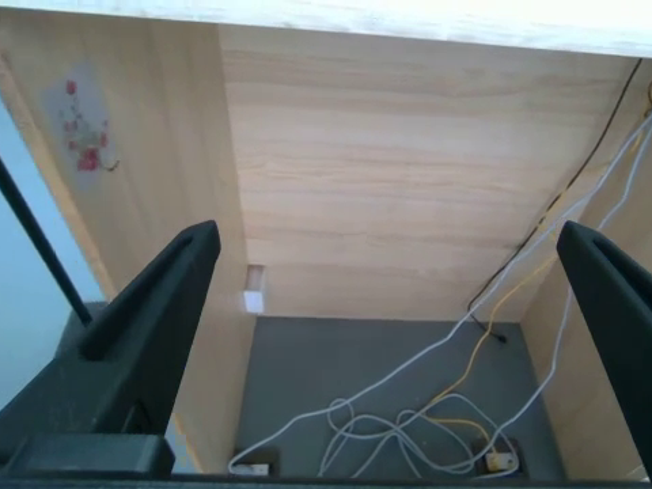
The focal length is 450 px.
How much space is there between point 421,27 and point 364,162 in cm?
65.8

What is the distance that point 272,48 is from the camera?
74.8 cm

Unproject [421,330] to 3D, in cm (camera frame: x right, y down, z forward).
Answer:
(26.2, 23.8, 120.9)

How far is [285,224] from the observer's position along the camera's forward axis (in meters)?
1.013

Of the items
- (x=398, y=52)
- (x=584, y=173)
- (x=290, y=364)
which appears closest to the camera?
(x=398, y=52)

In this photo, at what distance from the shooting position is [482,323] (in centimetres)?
122.5

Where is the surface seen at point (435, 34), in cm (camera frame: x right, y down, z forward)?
(6.0, -11.4, 24.3)

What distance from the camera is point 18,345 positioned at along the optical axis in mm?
1278

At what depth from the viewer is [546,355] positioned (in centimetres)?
109.4

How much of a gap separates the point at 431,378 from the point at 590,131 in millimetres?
676

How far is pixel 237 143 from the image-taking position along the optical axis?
2.854 ft

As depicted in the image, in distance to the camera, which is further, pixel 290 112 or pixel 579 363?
pixel 579 363

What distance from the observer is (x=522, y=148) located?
2.838 feet

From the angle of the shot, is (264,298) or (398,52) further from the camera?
(264,298)

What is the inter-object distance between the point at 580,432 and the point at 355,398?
20.24 inches

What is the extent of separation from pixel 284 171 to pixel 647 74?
0.674 meters

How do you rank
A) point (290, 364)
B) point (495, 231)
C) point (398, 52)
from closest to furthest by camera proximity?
point (398, 52) → point (495, 231) → point (290, 364)

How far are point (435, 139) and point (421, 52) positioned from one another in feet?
0.556

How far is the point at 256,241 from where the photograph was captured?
1048mm

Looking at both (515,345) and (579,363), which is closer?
(579,363)

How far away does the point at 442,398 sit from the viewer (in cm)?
109.2

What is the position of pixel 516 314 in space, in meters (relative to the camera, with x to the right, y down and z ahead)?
(0.533, 0.197, 1.218)

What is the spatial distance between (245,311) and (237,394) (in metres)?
0.185
